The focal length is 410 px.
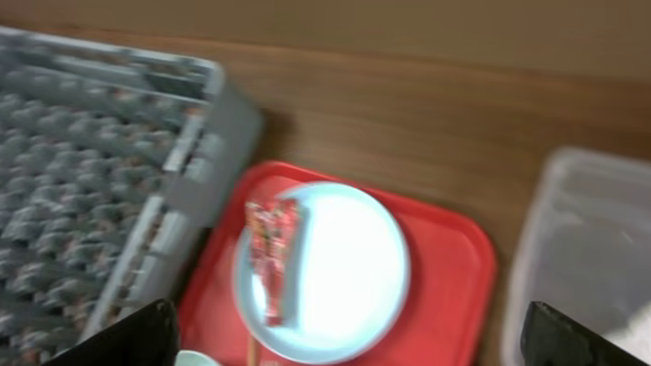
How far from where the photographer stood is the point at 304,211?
0.460m

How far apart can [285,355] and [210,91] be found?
0.284 metres

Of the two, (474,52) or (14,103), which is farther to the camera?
(14,103)

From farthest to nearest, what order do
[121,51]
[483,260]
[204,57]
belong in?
1. [204,57]
2. [121,51]
3. [483,260]

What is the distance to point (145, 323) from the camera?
8.3 centimetres

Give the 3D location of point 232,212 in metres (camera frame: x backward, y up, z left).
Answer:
(-0.484, -0.034, 0.109)

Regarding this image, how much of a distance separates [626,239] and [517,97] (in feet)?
0.613

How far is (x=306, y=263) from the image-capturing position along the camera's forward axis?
17.39 inches

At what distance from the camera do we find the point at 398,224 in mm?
433

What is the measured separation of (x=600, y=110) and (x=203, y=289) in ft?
1.587

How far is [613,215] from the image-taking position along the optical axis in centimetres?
37.2

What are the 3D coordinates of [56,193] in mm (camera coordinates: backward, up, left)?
(-559, -14, 358)

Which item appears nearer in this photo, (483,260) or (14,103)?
(483,260)

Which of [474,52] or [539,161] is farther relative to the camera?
[474,52]

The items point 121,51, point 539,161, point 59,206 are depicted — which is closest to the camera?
point 539,161

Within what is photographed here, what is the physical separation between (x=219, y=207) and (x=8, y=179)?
339 mm

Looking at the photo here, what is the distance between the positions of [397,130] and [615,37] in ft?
0.780

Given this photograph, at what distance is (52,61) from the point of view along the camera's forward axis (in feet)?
1.933

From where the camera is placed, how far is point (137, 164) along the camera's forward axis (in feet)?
1.766

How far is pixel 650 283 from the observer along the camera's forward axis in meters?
0.350

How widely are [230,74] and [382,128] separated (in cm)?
24.2

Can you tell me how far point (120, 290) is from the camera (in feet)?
1.293

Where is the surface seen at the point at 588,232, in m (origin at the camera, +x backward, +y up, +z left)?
(-0.378, -0.048, -0.256)
